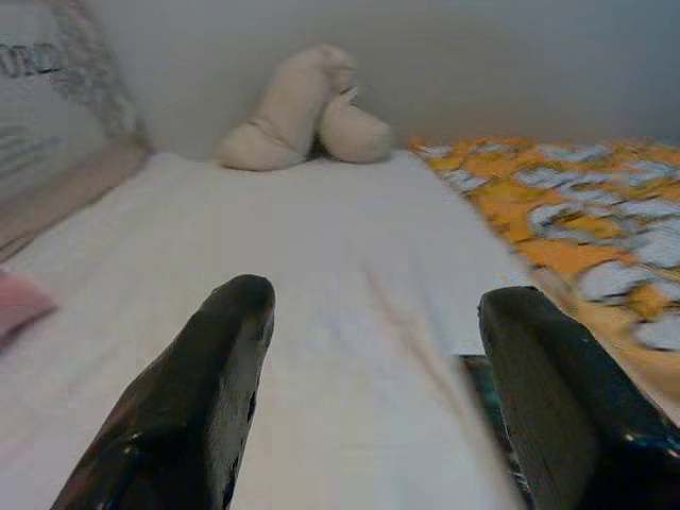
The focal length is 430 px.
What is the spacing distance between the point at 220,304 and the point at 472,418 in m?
0.338

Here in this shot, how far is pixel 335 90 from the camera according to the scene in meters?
1.185

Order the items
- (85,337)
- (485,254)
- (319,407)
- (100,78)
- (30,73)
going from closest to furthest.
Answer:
(319,407)
(85,337)
(485,254)
(30,73)
(100,78)

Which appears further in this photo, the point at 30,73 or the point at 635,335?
the point at 30,73

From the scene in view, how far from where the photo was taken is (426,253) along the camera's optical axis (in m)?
0.677

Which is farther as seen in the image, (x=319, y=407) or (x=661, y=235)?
(x=661, y=235)

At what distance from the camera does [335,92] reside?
1188mm

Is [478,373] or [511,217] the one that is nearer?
[478,373]

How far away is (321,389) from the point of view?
0.414 meters

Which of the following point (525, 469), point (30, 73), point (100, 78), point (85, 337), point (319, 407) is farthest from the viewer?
point (100, 78)

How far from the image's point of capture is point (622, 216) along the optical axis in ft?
2.554

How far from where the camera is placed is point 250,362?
0.086 metres

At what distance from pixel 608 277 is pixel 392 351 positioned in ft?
1.042

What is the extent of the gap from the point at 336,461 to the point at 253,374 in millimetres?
289

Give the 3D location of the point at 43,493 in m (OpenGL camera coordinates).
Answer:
(-0.221, -0.175, -0.321)

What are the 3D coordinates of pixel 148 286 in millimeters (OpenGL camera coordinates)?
(-269, -43, -598)

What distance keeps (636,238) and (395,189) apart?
18.19 inches

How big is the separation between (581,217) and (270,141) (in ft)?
2.512

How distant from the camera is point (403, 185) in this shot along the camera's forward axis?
0.991 meters

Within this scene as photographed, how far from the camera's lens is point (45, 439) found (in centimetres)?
36.3

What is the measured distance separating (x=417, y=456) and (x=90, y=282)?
0.508 metres

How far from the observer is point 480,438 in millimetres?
354

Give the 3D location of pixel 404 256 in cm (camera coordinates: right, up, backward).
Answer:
(9.1, -0.3, -66.7)
